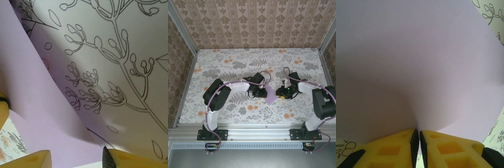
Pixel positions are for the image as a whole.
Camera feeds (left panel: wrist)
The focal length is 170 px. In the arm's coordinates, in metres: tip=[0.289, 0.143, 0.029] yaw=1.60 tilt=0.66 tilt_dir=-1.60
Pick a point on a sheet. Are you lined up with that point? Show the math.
Sheet: pixel (17, 69)
Spot straight below the gripper: (97, 138)
Error right in the image ≈ -0.071 m
Error up in the image ≈ 0.034 m
Image right, in the arm's axes = (cos(yaw), sin(yaw)) = (cos(1.60), sin(1.60)) = (-0.029, 1.000)
Image up, in the arm's axes = (-sin(yaw), cos(yaw)) = (-1.000, -0.029)
Move = error right × image right + error up × image up = -0.071 × (-0.029, 1.000) + 0.034 × (-1.000, -0.029) = (-0.032, -0.072) m
New position = tip + move = (0.289, 0.143) + (-0.032, -0.072) = (0.257, 0.071) m
Distance to move = √((-0.032)² + (-0.072)²) = 0.079 m
Lined up (within 0.02 m)? 0.079 ≥ 0.02, so no
